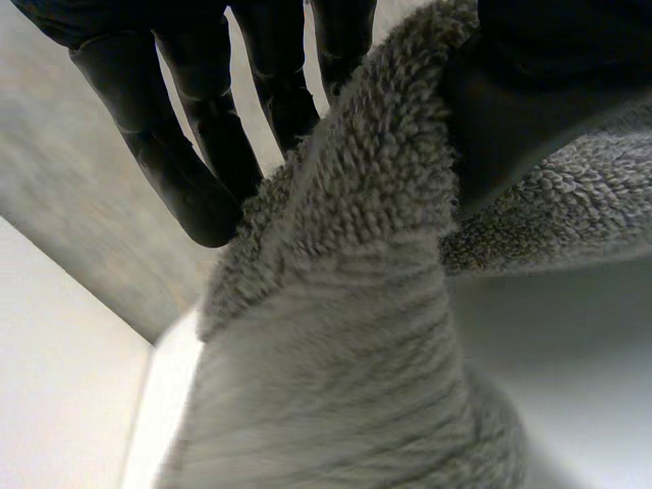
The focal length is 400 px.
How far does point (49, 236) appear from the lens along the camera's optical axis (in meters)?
0.61

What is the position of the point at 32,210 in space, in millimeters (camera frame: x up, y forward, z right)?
(57, 598, -445)

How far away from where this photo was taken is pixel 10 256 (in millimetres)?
543

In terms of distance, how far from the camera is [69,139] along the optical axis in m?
0.59

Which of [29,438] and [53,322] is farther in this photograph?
[53,322]

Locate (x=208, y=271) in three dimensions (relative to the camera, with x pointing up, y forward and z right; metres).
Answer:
(-0.041, 0.697, -0.207)

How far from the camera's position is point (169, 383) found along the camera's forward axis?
539mm

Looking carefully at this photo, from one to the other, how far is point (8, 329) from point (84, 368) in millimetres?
100

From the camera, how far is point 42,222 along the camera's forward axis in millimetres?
607

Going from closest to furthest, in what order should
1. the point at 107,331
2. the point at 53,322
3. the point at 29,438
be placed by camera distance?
the point at 29,438 < the point at 53,322 < the point at 107,331

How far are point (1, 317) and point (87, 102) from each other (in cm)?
32.0

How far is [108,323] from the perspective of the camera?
0.63 meters

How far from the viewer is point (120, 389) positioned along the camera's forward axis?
545 millimetres

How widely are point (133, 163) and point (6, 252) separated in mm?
210

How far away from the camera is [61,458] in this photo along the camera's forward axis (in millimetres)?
394

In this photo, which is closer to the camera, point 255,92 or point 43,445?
point 43,445

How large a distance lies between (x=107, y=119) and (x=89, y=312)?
293 mm

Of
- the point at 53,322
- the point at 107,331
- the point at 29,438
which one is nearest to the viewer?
the point at 29,438

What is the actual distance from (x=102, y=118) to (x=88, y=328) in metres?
0.31

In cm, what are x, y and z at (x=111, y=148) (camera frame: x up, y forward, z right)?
(15.3, 60.7, -32.9)

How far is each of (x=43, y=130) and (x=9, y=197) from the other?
0.364 ft

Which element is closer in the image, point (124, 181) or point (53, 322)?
point (53, 322)

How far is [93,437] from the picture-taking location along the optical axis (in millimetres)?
447
